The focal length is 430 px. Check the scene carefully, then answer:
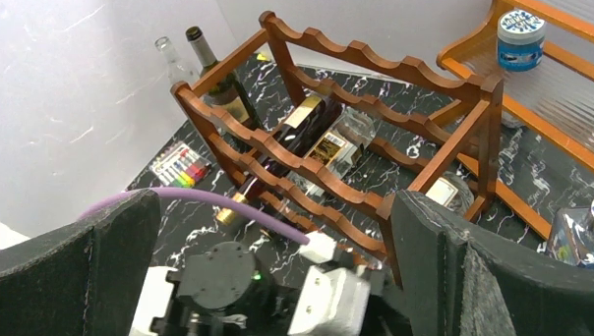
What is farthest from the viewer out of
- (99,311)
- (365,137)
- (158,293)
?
(365,137)

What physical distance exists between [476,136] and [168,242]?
1.935 ft

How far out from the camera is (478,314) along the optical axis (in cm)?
8.3

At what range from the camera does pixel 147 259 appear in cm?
13.9

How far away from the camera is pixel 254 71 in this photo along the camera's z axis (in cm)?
110.9

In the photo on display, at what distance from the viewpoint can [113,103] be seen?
934 millimetres

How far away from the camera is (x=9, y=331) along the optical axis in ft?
0.240

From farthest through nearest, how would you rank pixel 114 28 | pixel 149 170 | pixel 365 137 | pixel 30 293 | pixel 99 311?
pixel 149 170 → pixel 114 28 → pixel 365 137 → pixel 99 311 → pixel 30 293

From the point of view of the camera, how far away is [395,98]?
2.959 ft

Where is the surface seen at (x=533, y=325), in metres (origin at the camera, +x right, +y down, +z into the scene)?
(0.035, 0.023, 0.064)

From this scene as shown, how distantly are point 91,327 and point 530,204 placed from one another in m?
0.704

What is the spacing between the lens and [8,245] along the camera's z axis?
1.206 feet

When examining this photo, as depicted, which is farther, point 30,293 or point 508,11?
point 508,11

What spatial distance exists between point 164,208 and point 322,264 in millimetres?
658

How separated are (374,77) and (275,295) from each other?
2.351 feet

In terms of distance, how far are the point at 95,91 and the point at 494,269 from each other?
0.953m

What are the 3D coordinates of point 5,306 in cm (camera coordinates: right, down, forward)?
(-4.9, 2.3, 7.2)

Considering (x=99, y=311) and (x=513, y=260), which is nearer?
(x=513, y=260)

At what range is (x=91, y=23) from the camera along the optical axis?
2.761 ft

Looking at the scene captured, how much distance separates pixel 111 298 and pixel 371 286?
0.826 feet

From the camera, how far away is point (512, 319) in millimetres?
70

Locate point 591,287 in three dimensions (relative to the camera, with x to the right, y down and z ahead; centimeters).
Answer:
(4.2, 1.7, 6.1)
